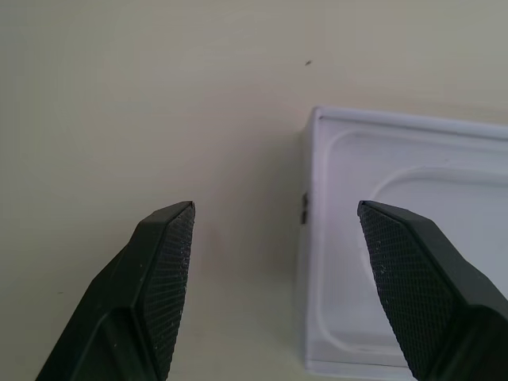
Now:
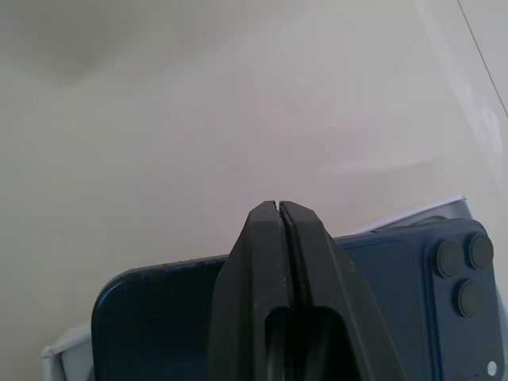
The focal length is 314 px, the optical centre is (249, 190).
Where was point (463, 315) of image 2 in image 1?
out of view
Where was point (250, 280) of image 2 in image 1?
on the gripper
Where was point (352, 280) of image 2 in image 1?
on the gripper
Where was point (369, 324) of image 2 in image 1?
on the gripper
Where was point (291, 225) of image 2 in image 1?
on the gripper
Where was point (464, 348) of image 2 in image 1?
out of view
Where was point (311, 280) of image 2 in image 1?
on the gripper
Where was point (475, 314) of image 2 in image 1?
out of view
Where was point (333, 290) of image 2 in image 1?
on the gripper
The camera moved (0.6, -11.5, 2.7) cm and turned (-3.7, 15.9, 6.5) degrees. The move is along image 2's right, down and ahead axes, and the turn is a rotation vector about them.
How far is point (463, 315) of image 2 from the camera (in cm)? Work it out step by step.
Same point in image 1: out of view, so can't triangulate
Depth ≈ 12.4 cm
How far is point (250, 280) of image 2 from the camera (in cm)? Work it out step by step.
Same point in image 1: it moves with the camera, so can't triangulate
Depth ≈ 6.3 cm
